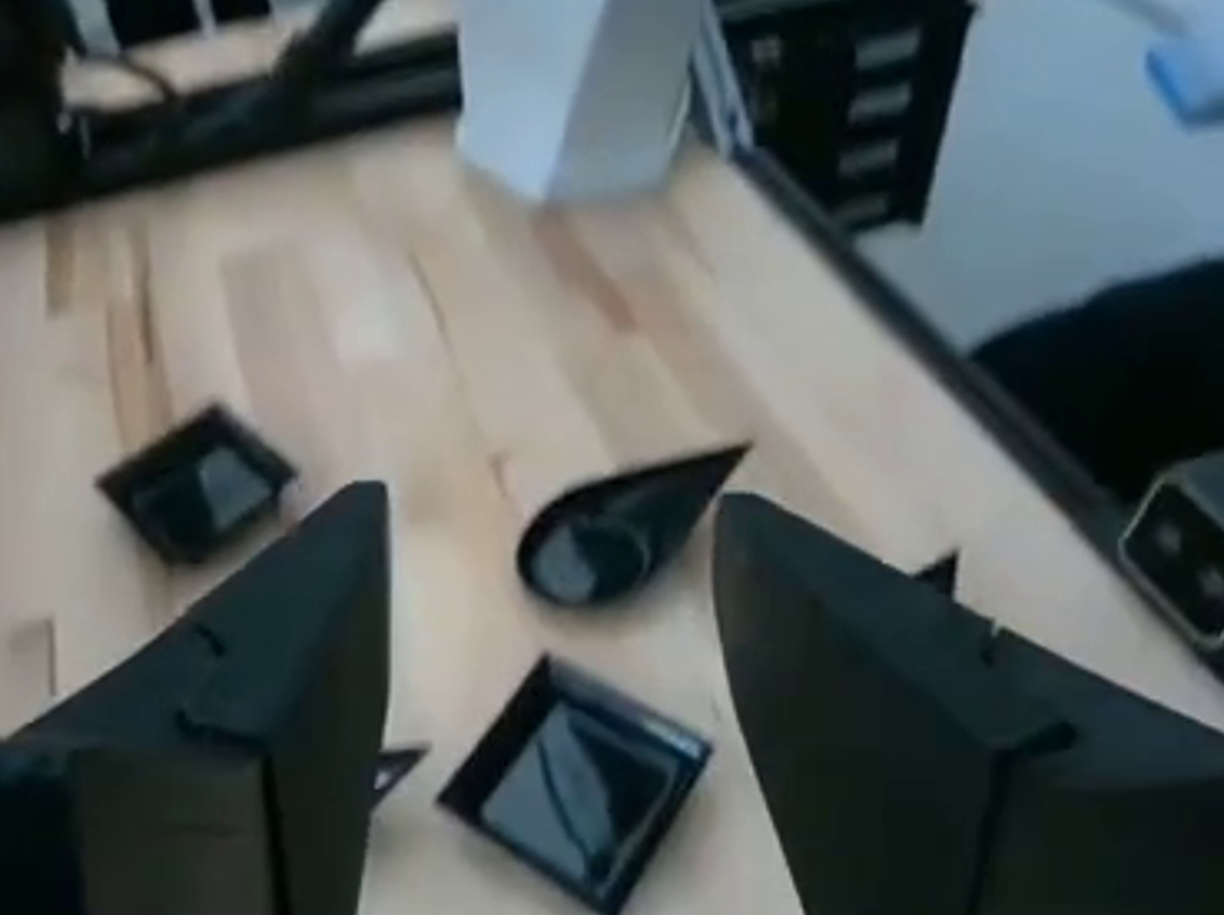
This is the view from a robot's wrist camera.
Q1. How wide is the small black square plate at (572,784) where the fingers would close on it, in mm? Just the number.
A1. 59

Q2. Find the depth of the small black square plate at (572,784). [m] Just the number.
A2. 0.326

